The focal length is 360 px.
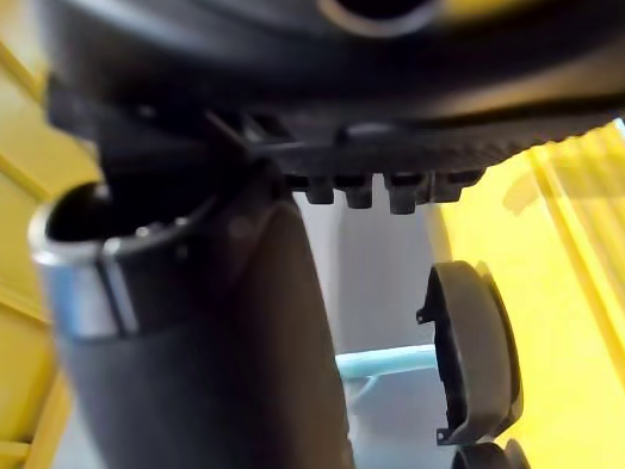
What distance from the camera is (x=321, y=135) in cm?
6.6

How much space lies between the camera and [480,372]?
24.1 cm

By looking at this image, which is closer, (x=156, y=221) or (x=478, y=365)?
(x=156, y=221)

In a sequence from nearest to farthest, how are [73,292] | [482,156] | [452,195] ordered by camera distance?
[73,292] < [482,156] < [452,195]

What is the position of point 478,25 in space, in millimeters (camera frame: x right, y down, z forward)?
(24, -30, 49)

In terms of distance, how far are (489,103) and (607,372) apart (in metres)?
0.141

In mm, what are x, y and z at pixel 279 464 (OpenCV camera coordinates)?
(-6, 41, 65)

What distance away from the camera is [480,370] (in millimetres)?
242

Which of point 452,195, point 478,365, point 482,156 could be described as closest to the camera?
point 482,156

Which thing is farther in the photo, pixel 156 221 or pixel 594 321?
pixel 594 321

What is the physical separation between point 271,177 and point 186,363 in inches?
1.32

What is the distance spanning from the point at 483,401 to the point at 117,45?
275mm

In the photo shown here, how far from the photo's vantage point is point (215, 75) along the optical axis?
0.057m

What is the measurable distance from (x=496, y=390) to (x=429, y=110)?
0.244m

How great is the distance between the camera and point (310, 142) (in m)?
0.068

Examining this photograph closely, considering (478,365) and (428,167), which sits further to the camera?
(478,365)

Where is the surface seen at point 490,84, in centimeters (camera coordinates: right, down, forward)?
(2.8, -2.4, 5.5)

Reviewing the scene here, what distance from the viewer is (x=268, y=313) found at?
0.061m

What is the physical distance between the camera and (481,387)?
0.240 meters

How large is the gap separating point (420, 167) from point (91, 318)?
6.6 centimetres

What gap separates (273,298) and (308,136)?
0.098ft

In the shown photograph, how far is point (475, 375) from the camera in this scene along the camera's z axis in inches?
9.51

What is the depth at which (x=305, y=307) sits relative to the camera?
0.071m
